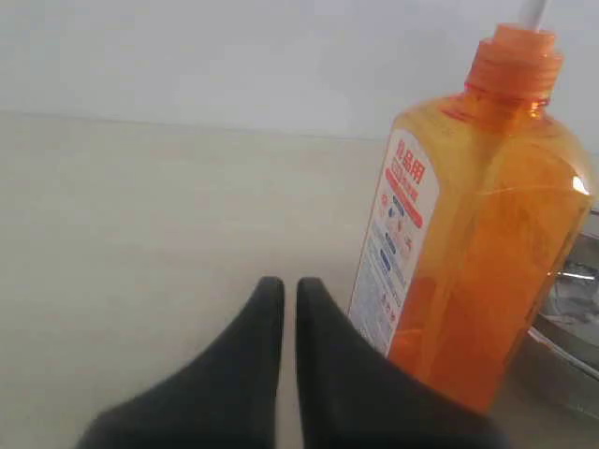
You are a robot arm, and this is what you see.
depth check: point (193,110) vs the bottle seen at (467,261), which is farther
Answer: point (193,110)
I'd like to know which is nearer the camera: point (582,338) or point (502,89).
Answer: point (502,89)
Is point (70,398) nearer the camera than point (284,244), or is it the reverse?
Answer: point (70,398)
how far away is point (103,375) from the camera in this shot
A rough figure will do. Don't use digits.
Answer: three hundred eleven millimetres
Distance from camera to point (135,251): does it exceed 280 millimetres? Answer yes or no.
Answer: yes
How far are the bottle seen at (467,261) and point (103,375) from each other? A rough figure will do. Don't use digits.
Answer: two hundred forty-seven millimetres
